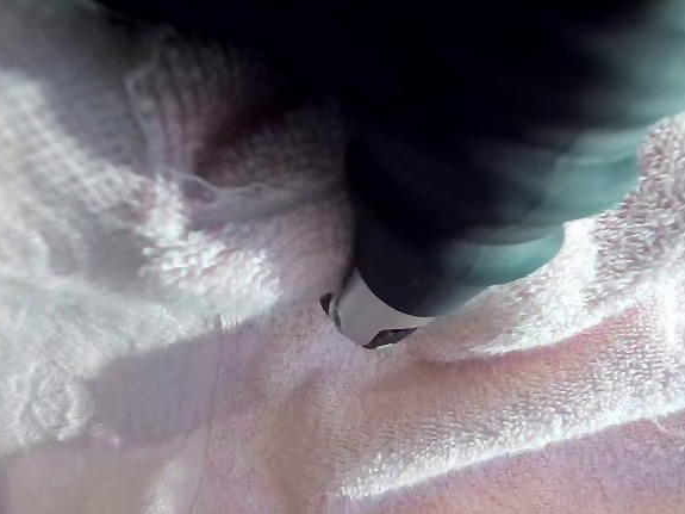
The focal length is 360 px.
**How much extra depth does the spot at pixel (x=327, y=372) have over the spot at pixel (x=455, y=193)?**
Around 5.8 cm deeper.

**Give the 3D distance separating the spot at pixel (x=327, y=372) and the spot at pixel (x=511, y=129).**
Straight line: 9.7 cm.

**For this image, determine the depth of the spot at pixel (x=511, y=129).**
Its depth is about 6.2 cm.

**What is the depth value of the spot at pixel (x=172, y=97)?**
I'd say 9.1 cm.

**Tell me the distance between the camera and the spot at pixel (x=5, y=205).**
Its depth is about 8.0 cm.

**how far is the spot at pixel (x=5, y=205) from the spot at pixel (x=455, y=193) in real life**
I get 9.4 cm.

